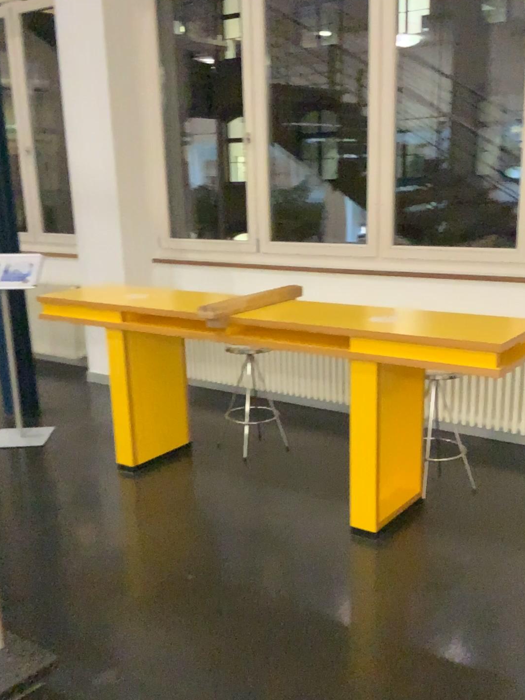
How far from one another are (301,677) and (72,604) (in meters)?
0.92

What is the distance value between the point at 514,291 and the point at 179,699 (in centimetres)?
287

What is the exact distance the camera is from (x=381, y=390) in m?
3.17

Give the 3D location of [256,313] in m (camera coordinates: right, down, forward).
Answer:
(-0.02, -0.16, 3.47)

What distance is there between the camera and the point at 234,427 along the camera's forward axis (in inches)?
183

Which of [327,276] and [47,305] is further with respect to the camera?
[327,276]

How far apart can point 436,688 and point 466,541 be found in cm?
100

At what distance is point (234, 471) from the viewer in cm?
400

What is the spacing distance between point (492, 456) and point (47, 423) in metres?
2.68

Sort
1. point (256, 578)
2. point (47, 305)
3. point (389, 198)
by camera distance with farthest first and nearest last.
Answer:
1. point (389, 198)
2. point (47, 305)
3. point (256, 578)

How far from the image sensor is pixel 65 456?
169 inches

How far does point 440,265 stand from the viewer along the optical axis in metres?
4.41

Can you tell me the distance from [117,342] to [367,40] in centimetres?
222

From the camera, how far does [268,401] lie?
482 centimetres

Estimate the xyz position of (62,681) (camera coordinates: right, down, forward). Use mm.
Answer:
(-610, 1006, 2340)

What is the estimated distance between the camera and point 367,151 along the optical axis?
4585mm

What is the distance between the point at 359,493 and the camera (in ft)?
10.6

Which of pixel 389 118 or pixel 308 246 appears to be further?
pixel 308 246

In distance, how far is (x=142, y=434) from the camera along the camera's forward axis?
4118mm

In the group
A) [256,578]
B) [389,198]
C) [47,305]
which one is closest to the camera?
[256,578]

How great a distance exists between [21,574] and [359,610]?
4.28 feet

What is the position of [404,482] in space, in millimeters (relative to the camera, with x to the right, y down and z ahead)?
(612, 573, 3365)
